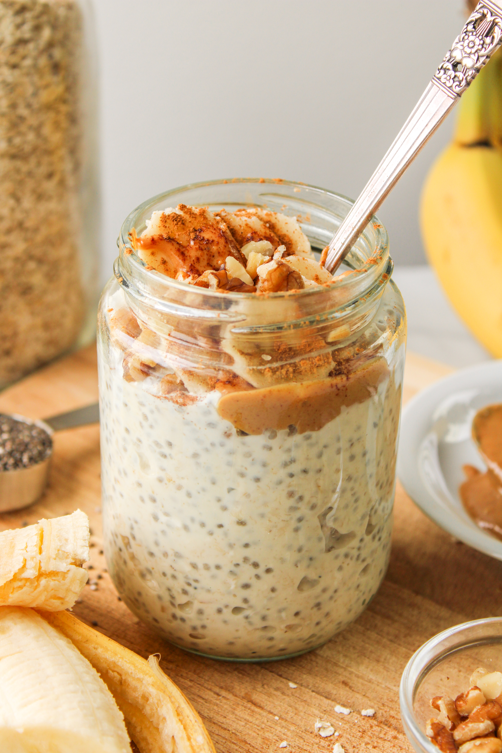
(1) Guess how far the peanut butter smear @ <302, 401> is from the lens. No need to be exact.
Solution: about 13 inches
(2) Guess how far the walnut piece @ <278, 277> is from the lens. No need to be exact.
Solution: about 13 inches
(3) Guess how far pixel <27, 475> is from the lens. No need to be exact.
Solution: about 17 inches
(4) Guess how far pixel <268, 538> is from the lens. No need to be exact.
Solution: about 13 inches
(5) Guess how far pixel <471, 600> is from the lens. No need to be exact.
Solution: about 16 inches
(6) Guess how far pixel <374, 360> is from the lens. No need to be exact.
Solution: about 13 inches
